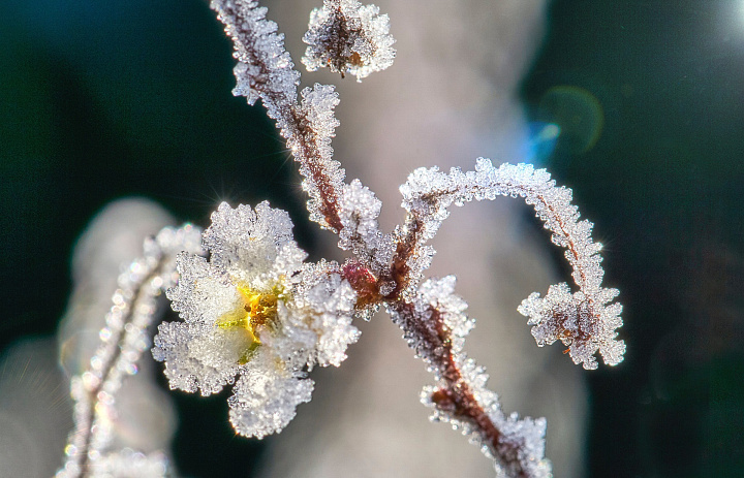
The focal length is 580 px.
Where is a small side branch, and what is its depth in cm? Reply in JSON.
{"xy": [568, 232], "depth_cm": 3.8}
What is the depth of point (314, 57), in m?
0.03
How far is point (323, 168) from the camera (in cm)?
3.6
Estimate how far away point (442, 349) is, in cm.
3.2
